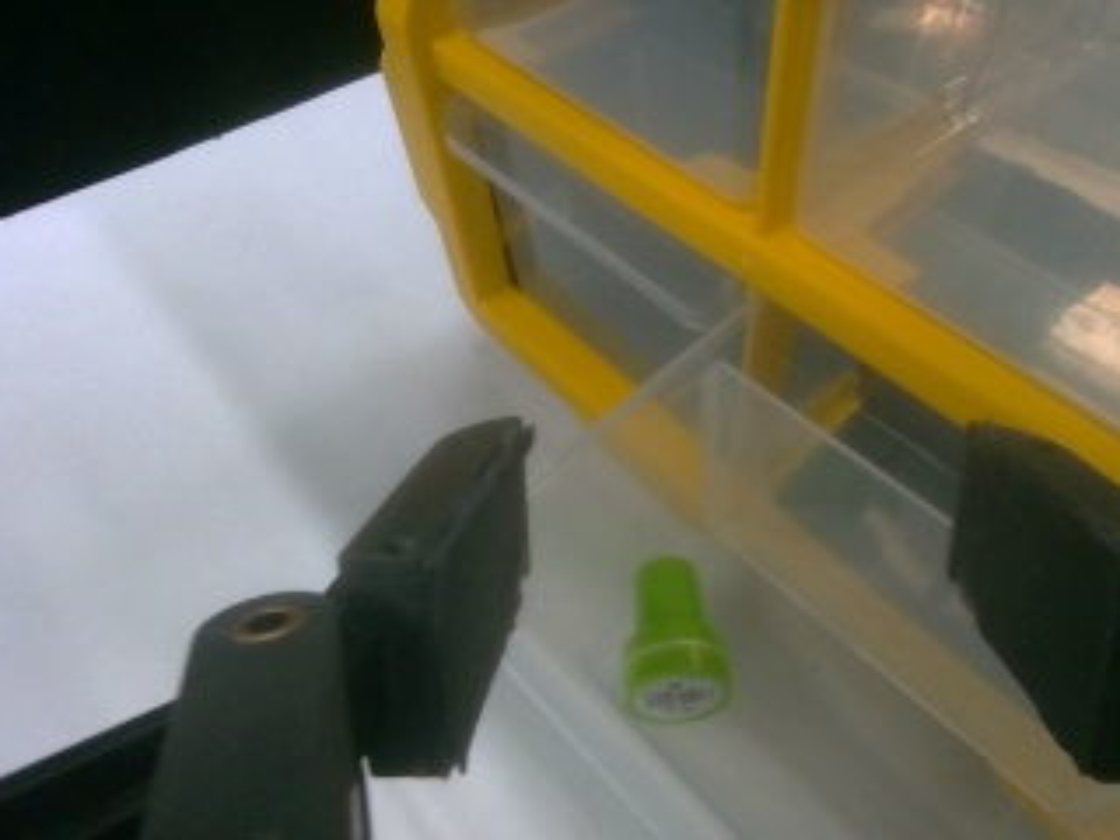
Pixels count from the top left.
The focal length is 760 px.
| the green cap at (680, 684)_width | 2 centimetres |
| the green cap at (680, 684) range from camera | 18 centimetres |
